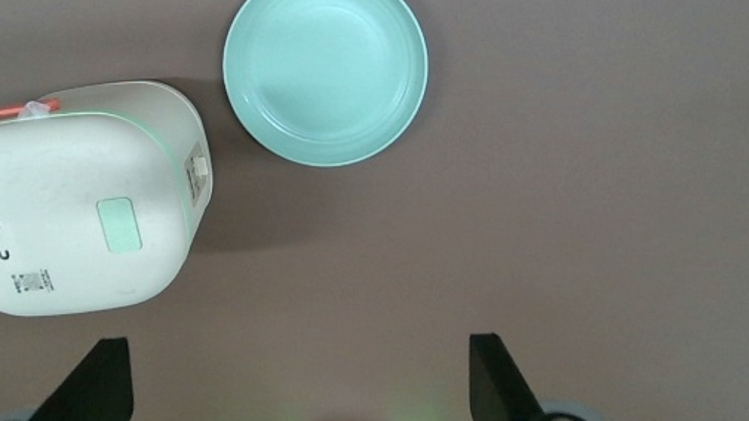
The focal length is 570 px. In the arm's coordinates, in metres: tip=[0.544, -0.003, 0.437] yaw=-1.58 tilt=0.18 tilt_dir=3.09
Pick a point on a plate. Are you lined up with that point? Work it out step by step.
Plate: pixel (327, 51)
Spot straight below the gripper: (335, 52)
Gap right in the picture ~ -0.009 m
Gap up in the picture ~ 0.002 m
Picture right, in the arm's axes = (cos(yaw), sin(yaw)) = (cos(-1.58), sin(-1.58)) = (-0.009, -1.000)
Picture up, in the arm's axes = (-sin(yaw), cos(yaw)) = (1.000, -0.009)
Move = gap right * picture right + gap up * picture up = -0.009 * (-0.009, -1.000) + 0.002 * (1.000, -0.009) = (0.002, 0.009) m
Target = tip + move = (0.544, -0.003) + (0.002, 0.009) = (0.546, 0.006) m
Distance to move = sqrt(0.002**2 + 0.009**2) = 0.009 m
Lined up (within 0.02 m)? 0.009 < 0.02, so yes
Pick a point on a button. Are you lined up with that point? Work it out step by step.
Button: pixel (116, 212)
Spot straight below the gripper: (335, 52)
Gap right in the picture ~ -0.163 m
Gap up in the picture ~ -0.086 m
Picture right, in the arm's axes = (cos(yaw), sin(yaw)) = (cos(-1.58), sin(-1.58)) = (-0.009, -1.000)
Picture up, in the arm's axes = (-sin(yaw), cos(yaw)) = (1.000, -0.009)
Move = gap right * picture right + gap up * picture up = -0.163 * (-0.009, -1.000) + (-0.086) * (1.000, -0.009) = (-0.085, 0.164) m
Target = tip + move = (0.544, -0.003) + (-0.085, 0.164) = (0.459, 0.161) m
Distance to move = sqrt((-0.085)**2 + 0.164**2) = 0.185 m
Lined up (within 0.02 m)? 0.185 >= 0.02, so no
